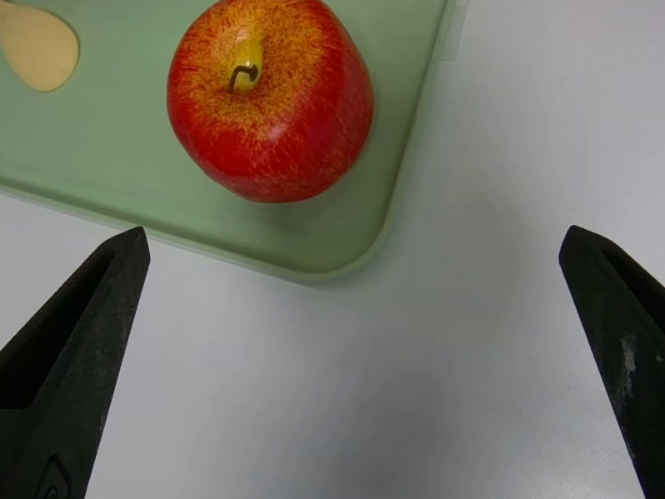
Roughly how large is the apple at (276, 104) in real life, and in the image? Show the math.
True span ≈ 7.9 cm
Edge pixels: (206, 11), (335, 182)
Span in pixels = sqrt((335 - 206)^2 + (182 - 11)^2) = 214 px
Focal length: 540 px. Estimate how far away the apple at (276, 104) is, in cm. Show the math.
Depth = focal length * true span / span in pixels = 540 * 7.9 / 214 = 19.9 cm
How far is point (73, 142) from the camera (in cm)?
30.0
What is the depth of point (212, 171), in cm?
20.1
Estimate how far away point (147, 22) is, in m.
0.29
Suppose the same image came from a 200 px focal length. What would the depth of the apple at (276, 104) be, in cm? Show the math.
Depth = focal length * true span / span in pixels = 200 * 7.9 / 214 = 7.4 cm
